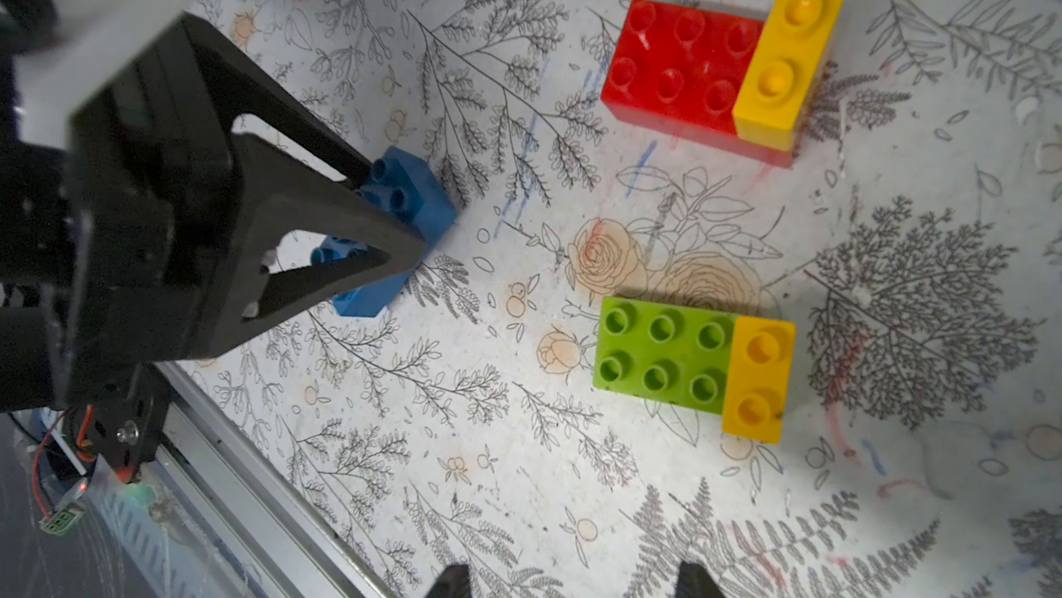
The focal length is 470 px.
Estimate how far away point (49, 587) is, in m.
0.364
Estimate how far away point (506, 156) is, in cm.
19.6
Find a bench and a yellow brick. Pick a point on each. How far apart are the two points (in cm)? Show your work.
Bench: pixel (927, 557), depth ≈ 14.1 cm
Yellow brick: pixel (759, 378), depth ≈ 13.2 cm
Difference across the image ≈ 7.5 cm
Depth difference = 14.1 − 13.2 = 0.9 cm
Total distance = √(difference across the image² + depth difference²) = √(7.5² + 0.9²) = 7.6 cm
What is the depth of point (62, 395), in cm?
11.7
